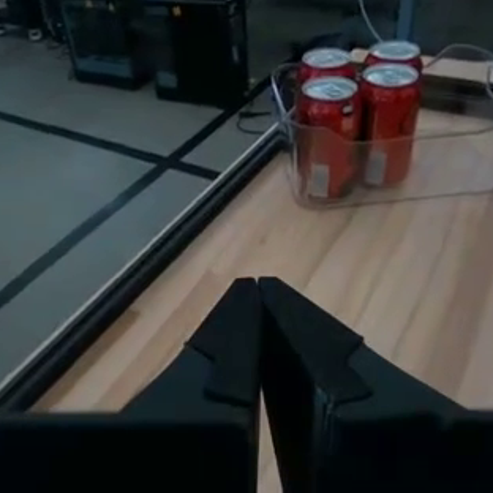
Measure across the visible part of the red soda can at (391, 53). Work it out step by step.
Actual size: about 5.7 cm
Endpoints: (368, 51), (421, 57)
Apparent size = sqrt((421 - 368)^2 + (57 - 51)^2) = 53 px
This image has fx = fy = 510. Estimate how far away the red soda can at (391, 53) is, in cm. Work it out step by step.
Distance from the camera = focal length * actual size / apparent size = 510 * 5.7 / 53 = 54.8 cm
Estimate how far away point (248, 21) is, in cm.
363.0
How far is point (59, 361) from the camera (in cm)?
42.2
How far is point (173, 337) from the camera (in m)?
0.445
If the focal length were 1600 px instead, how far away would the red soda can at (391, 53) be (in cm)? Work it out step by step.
Distance from the camera = focal length * actual size / apparent size = 1600 * 5.7 / 53 = 172.1 cm
